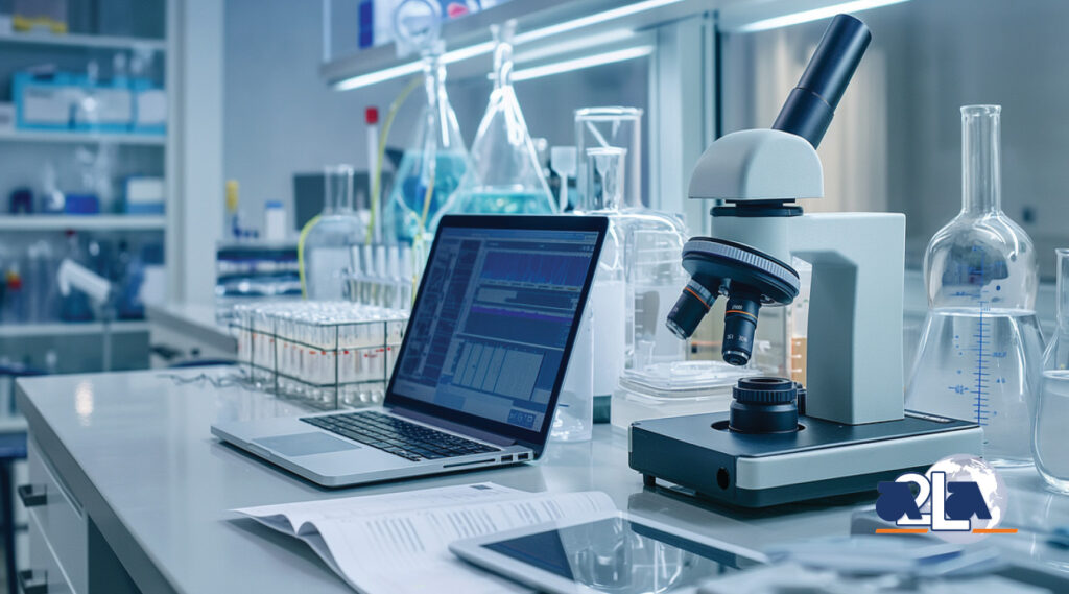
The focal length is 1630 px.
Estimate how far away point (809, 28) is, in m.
1.73
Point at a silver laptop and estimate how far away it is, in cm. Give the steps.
Location: (458, 360)
Edge pixels: (317, 482), (607, 226)
Span in pixels = sqrt((607 - 317)^2 + (482 - 226)^2) = 387 px
True span: about 33.9 cm
Depth = focal length * true span / span in pixels = 1630 * 33.9 / 387 = 142.8 cm
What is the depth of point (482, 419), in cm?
141.6
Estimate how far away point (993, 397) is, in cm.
128.8
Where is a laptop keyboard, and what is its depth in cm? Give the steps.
Location: (397, 436)
Edge pixels: (301, 419), (499, 451)
Span in pixels = sqrt((499 - 301)^2 + (451 - 419)^2) = 201 px
True span: about 17.6 cm
Depth = focal length * true span / span in pixels = 1630 * 17.6 / 201 = 142.7 cm
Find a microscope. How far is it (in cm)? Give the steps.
Location: (839, 318)
Edge pixels: (797, 498), (839, 15)
Span in pixels = sqrt((839 - 797)^2 + (498 - 15)^2) = 485 px
True span: about 36.7 cm
Depth = focal length * true span / span in pixels = 1630 * 36.7 / 485 = 123.3 cm
